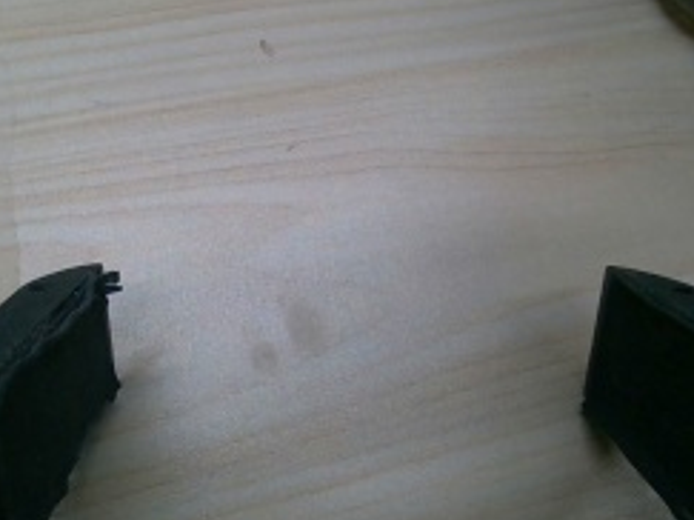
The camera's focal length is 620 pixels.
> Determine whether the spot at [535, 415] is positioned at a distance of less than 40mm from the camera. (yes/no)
No.
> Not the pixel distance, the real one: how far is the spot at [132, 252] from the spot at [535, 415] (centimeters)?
7.6cm.
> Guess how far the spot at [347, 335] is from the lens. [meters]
0.107m.
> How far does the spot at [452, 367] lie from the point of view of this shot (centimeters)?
10.6cm.
